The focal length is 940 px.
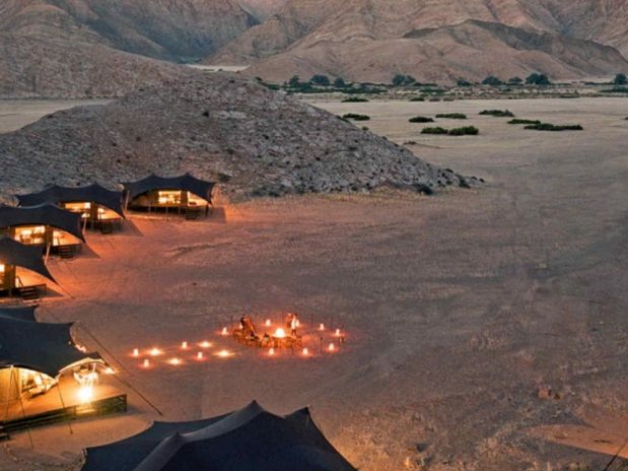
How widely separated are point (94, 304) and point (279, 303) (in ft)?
16.3

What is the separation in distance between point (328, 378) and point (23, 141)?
3077 centimetres

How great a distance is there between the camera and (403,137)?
66823mm

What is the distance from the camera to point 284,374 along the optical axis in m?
20.3

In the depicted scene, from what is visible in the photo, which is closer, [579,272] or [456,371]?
[456,371]

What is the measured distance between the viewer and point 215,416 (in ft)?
56.3

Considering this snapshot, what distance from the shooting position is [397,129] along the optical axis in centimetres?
7308

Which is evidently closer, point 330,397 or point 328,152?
point 330,397

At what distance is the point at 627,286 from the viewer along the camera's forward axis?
2690 centimetres

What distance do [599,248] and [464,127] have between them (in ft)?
131

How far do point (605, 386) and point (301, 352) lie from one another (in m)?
6.76

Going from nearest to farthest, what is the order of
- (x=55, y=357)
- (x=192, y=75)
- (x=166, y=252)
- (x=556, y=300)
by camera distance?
(x=55, y=357), (x=556, y=300), (x=166, y=252), (x=192, y=75)

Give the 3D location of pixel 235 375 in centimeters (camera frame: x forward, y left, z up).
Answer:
(2038, 167, -300)

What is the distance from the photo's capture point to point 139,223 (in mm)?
36759

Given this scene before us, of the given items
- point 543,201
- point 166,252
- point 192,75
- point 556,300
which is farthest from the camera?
point 192,75

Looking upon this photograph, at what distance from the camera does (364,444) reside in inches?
656

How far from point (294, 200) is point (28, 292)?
677 inches

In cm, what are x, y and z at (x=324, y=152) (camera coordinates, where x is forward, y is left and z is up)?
(4696, -53, 411)

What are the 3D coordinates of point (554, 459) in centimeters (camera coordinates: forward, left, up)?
(1583, -409, -380)

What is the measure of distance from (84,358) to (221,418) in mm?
5225

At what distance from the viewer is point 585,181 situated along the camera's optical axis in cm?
4740

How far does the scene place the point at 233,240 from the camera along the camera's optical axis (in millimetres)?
34074
